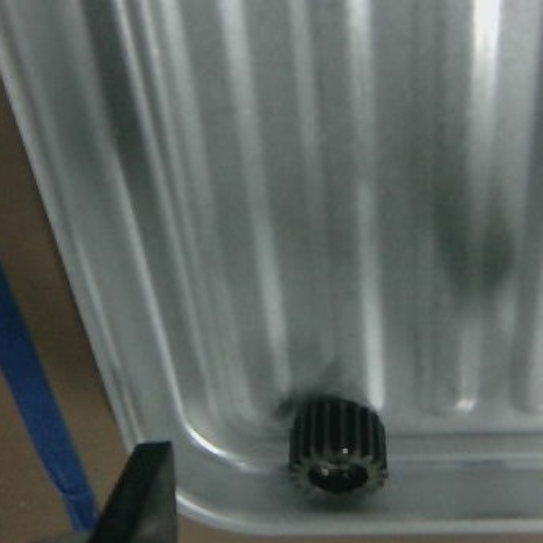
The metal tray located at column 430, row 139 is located 0.076 m from the end effector's fingertips.
